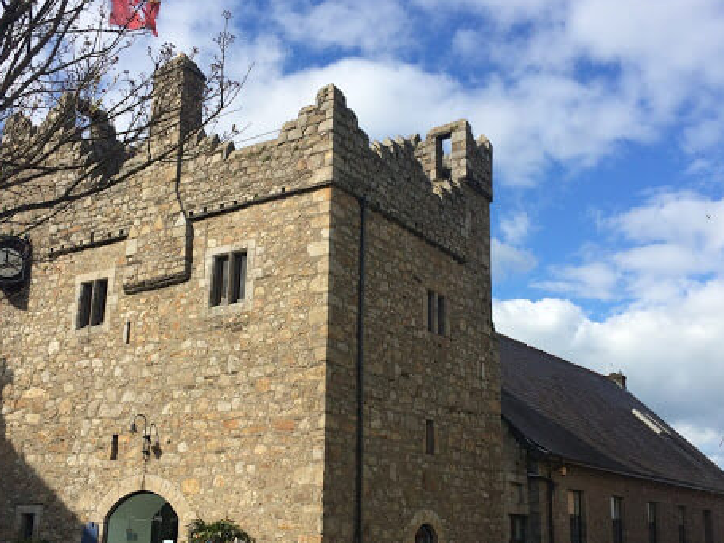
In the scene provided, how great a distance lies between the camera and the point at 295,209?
50.5 ft

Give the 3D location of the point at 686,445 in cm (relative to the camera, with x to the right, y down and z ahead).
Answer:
(1363, 730, 3507)

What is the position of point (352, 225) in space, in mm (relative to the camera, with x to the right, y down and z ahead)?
(-181, -854, 15539)

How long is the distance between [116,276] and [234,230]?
10.4 feet

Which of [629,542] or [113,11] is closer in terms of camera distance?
[113,11]

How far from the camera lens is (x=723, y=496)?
3112 cm

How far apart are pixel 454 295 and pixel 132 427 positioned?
7.50 meters

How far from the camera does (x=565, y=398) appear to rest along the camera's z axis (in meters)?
28.2

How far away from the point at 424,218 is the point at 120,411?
744 cm

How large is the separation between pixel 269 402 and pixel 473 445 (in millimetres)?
5794

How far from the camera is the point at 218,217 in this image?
16350mm

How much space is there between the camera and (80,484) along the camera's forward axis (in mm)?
16281

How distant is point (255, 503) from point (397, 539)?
282 cm

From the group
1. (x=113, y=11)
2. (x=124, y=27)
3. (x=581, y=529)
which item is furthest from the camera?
(x=581, y=529)

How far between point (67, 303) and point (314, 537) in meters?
8.36

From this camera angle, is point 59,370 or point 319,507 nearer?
point 319,507

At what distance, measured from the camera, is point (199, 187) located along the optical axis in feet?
54.9

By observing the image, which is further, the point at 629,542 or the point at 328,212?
the point at 629,542

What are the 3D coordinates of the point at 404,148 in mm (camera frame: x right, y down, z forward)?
(902, -2582, 17763)

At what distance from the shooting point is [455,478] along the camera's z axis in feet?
56.6

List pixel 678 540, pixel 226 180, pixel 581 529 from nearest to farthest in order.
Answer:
pixel 226 180, pixel 581 529, pixel 678 540

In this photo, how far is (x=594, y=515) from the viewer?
22.6 metres

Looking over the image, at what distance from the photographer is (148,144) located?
16.0m
